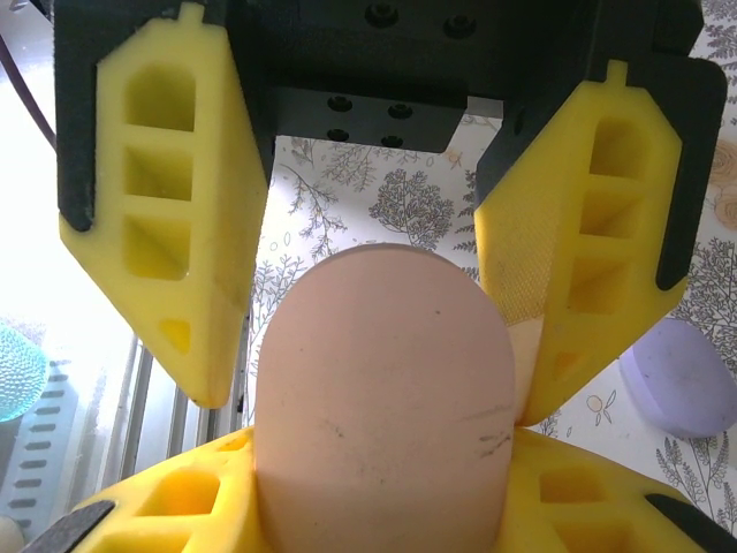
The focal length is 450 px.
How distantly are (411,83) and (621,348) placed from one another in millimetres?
74

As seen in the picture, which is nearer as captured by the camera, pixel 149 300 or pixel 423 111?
pixel 149 300

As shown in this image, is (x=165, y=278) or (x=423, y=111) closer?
(x=165, y=278)

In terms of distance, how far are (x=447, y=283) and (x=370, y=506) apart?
3.5cm

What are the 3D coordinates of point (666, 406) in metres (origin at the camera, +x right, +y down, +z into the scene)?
(0.144, 0.063, 0.217)

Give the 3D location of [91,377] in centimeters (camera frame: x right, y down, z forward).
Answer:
(-19.0, 6.9, 30.3)

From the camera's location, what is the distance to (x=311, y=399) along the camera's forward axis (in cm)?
6.6

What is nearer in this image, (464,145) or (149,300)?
(149,300)

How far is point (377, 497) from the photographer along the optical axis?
0.066 m

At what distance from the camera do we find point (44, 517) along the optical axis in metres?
0.266

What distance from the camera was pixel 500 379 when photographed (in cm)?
6.6

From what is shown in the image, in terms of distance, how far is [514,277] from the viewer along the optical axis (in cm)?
9.2

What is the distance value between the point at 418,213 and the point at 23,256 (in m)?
0.325

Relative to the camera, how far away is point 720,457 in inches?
8.84

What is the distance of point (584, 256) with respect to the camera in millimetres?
76

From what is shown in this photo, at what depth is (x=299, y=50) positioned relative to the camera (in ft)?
0.319

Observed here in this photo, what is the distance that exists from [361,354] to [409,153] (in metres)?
0.300

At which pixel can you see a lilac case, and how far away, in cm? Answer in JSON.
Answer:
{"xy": [679, 381], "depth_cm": 21.9}
